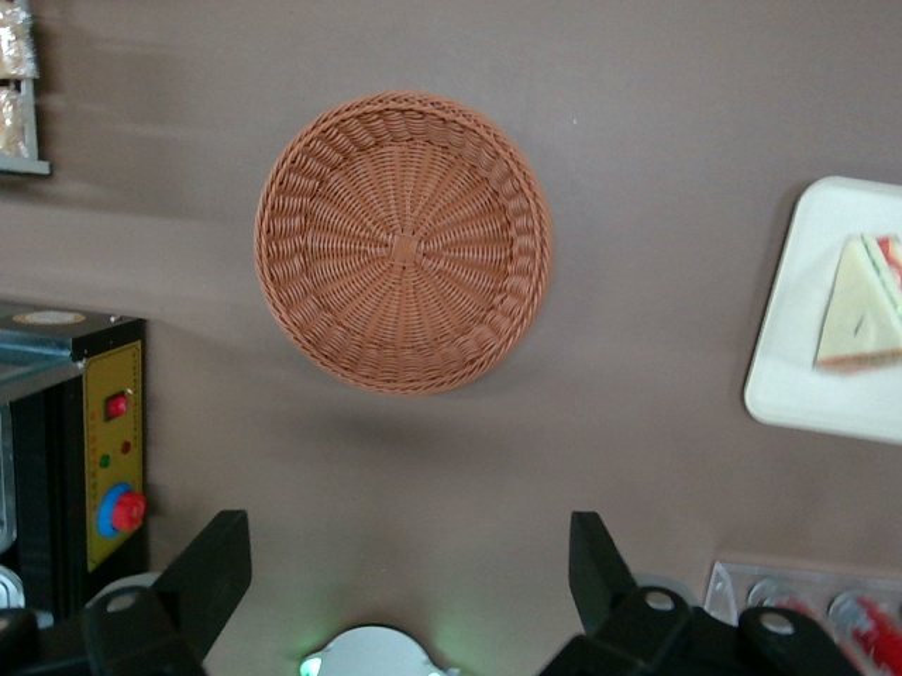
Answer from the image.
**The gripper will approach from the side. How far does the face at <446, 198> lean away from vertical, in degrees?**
88 deg

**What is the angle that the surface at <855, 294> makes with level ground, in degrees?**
34 deg

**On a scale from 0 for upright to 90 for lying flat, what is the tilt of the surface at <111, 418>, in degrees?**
1 deg

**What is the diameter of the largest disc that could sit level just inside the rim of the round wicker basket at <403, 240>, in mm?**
274 millimeters

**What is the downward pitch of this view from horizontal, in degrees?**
78 deg

